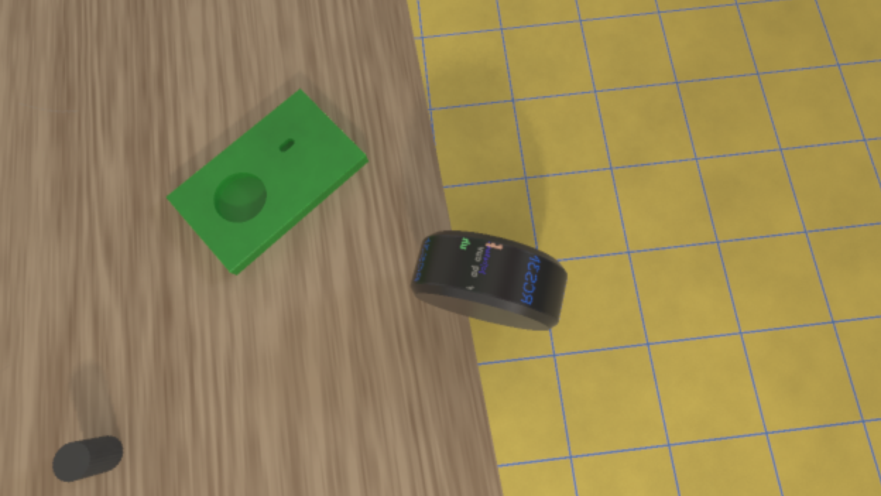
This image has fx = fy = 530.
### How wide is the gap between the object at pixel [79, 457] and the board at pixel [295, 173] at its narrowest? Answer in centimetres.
11.7 centimetres

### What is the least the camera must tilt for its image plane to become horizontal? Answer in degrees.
13 degrees

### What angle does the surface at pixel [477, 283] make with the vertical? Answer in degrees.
83 degrees

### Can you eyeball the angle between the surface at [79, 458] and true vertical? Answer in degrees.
90 degrees

